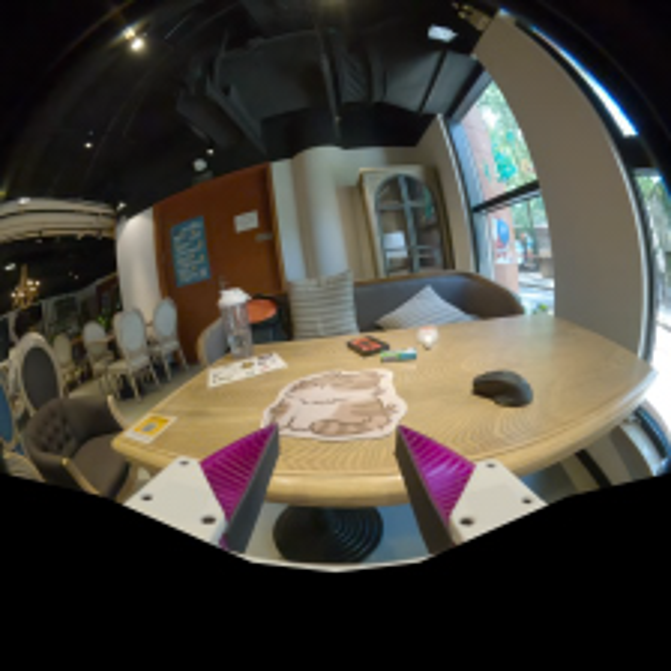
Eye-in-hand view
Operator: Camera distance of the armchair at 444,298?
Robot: 1.661 meters.
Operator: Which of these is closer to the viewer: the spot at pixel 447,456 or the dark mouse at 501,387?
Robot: Looks like the spot at pixel 447,456.
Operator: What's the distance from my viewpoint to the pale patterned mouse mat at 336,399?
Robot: Roughly 0.475 meters.
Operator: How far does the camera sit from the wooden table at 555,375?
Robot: Approximately 0.373 meters.
